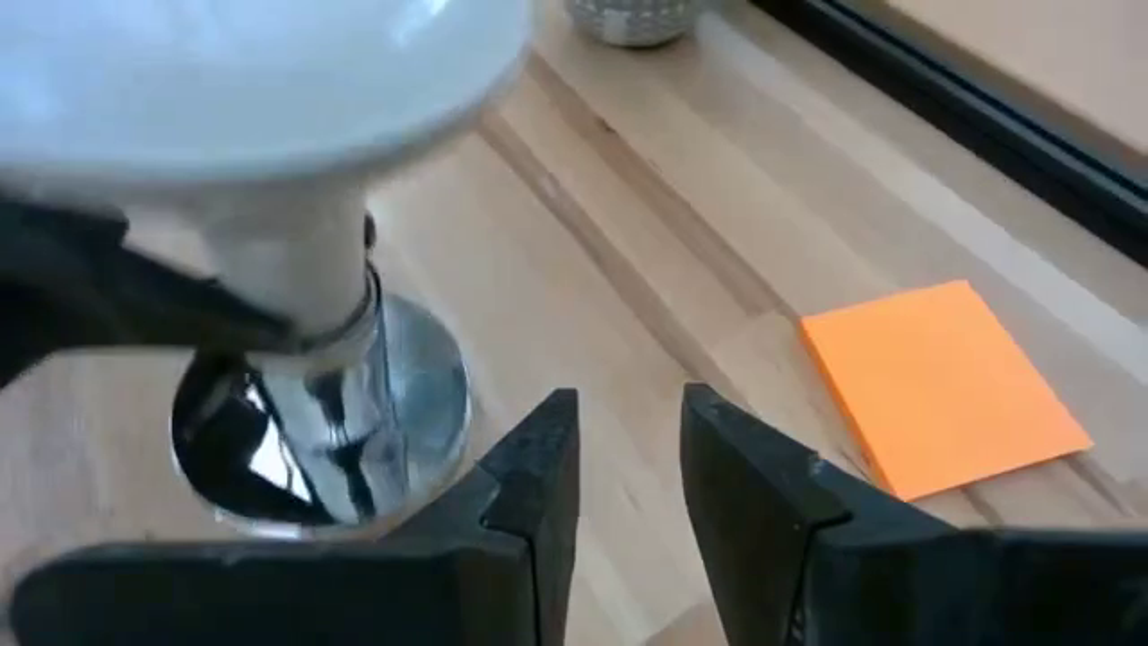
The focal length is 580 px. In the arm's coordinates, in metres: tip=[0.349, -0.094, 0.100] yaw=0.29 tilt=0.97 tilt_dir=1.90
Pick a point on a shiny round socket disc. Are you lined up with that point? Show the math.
Shiny round socket disc: pixel (316, 451)
Where the gripper would land, going straight down: (621, 557)
Gap right in the image ≈ -0.108 m
Gap up in the image ≈ 0.034 m
Image right, in the arm's axes = (cos(yaw), sin(yaw)) = (cos(0.29), sin(0.29)) = (0.958, 0.286)
Image up, in the arm's axes = (-sin(yaw), cos(yaw)) = (-0.286, 0.958)
Move = gap right * image right + gap up * image up = -0.108 * (0.958, 0.286) + 0.034 * (-0.286, 0.958) = (-0.113, 0.002) m
New position = tip + move = (0.349, -0.094) + (-0.113, 0.002) = (0.236, -0.092) m
Distance to move = sqrt((-0.113)^2 + 0.002^2) = 0.113 m
Lined up (within 0.02 m)? 0.113 >= 0.02, so no
